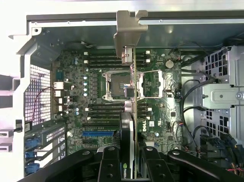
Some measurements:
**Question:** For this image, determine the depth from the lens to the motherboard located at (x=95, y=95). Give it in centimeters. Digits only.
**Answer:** 36.4

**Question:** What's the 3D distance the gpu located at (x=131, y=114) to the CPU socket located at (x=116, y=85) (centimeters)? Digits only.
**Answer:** 22.2

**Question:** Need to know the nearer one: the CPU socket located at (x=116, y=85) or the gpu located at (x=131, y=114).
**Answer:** gpu

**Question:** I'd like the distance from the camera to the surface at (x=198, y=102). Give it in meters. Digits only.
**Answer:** 0.377

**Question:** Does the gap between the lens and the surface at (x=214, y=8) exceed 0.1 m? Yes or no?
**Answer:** yes

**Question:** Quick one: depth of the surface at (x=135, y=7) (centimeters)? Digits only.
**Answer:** 22.8

